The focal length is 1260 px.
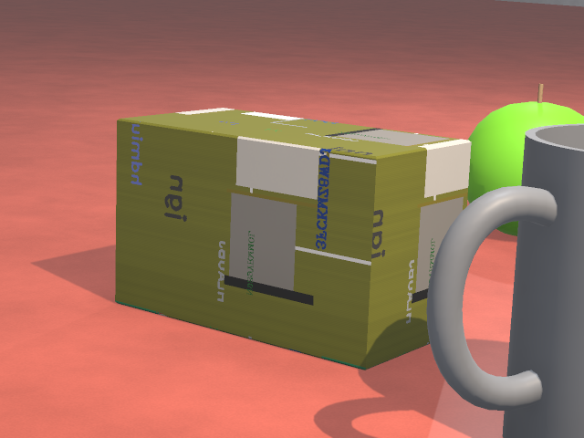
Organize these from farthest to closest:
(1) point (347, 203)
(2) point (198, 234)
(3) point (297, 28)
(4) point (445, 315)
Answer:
(3) point (297, 28) → (2) point (198, 234) → (1) point (347, 203) → (4) point (445, 315)

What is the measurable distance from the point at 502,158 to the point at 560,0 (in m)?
4.863

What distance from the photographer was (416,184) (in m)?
0.461

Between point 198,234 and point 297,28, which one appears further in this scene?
point 297,28

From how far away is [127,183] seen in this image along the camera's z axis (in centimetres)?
51.4

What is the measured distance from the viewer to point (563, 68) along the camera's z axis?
1880 mm

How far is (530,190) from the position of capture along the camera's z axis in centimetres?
35.4

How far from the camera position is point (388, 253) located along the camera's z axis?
45.3cm

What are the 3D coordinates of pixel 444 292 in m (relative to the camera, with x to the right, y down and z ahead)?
(0.042, 0.020, 0.347)

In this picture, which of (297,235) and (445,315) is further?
(297,235)

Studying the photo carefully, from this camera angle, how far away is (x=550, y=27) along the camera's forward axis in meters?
3.197

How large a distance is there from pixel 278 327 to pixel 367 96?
93.3cm

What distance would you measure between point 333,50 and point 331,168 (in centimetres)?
164.8

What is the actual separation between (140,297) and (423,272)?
120mm

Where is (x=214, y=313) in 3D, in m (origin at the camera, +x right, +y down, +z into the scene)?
(-0.030, 0.037, 0.494)

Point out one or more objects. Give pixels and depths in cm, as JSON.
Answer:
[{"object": "box", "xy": [286, 228], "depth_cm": 46.6}]

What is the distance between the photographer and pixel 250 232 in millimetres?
477

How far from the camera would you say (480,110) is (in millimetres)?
1289
